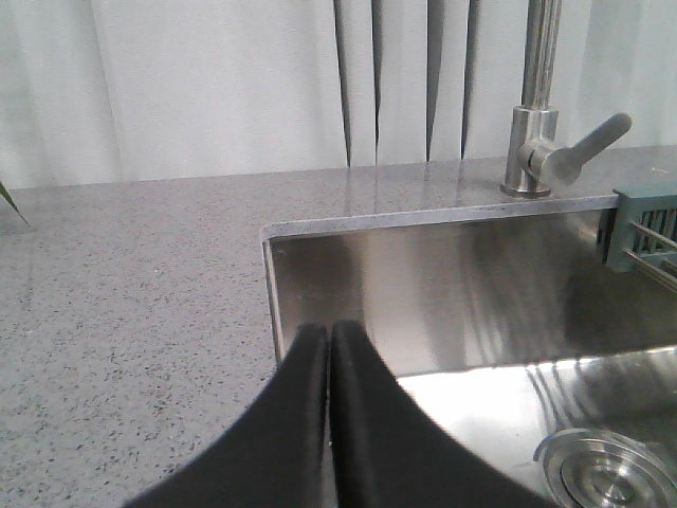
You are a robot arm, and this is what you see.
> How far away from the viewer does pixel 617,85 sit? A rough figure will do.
It's about 70 centimeters away.
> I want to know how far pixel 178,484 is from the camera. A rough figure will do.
6 centimeters from the camera.
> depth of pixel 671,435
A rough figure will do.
Looks like 51 centimeters.
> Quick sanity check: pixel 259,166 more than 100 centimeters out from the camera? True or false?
False
